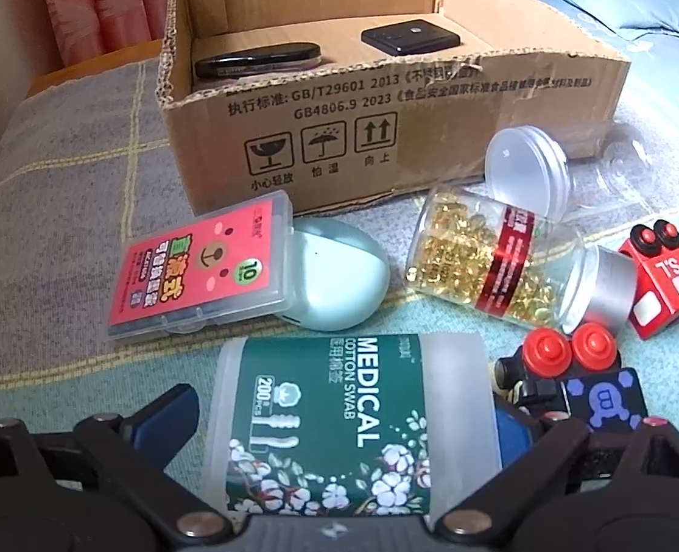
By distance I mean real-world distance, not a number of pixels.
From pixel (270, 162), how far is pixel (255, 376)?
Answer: approximately 0.098 metres
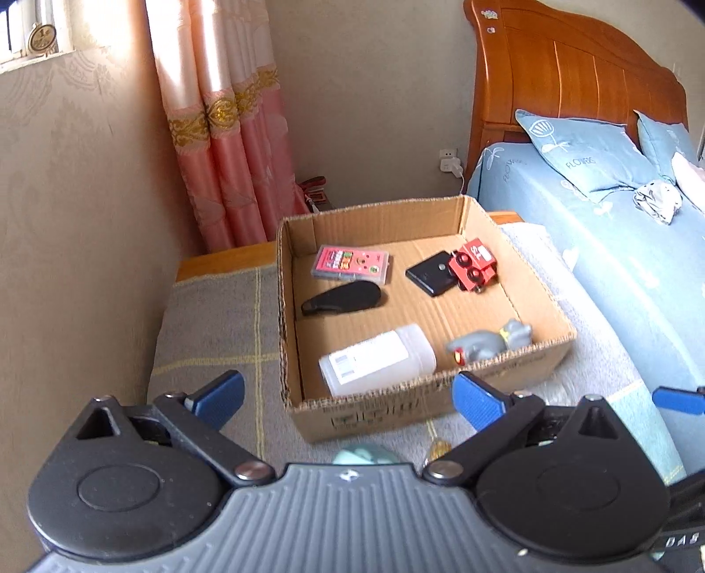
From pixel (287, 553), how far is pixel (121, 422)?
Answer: approximately 0.060 metres
